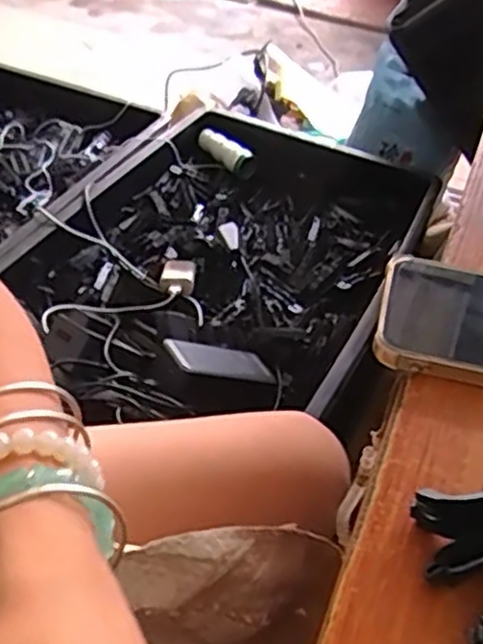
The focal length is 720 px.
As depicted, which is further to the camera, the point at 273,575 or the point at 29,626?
the point at 273,575

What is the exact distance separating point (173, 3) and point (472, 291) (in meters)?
2.26

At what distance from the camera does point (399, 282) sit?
15.50 inches

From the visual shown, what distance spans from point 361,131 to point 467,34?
296mm

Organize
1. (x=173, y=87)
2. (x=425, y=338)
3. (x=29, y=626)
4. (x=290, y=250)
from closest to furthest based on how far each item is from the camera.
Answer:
1. (x=29, y=626)
2. (x=425, y=338)
3. (x=290, y=250)
4. (x=173, y=87)

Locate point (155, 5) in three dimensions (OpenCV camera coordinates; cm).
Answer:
(-28.6, -105.2, 235.6)

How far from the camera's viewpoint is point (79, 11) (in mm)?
2283

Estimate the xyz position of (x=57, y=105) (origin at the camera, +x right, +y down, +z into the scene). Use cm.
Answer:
(-30.0, -35.5, 118.1)

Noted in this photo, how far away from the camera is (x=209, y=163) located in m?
1.12

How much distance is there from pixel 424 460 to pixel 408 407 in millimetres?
29

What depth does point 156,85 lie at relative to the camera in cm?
207.1

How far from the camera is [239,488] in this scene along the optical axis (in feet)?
1.40

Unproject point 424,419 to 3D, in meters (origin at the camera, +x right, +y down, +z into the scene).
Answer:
(0.086, 0.046, 0.334)

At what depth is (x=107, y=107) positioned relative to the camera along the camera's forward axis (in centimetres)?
115.2

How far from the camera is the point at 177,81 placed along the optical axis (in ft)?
4.89

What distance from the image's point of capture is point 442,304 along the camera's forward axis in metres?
0.38

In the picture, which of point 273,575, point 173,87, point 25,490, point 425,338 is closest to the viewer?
point 25,490

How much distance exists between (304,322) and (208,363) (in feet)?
0.61

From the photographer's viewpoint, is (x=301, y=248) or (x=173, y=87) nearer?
(x=301, y=248)

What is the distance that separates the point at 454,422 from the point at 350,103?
4.089 ft

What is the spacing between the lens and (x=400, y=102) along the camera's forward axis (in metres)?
1.11

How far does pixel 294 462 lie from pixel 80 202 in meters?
0.59

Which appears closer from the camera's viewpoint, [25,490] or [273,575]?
[25,490]
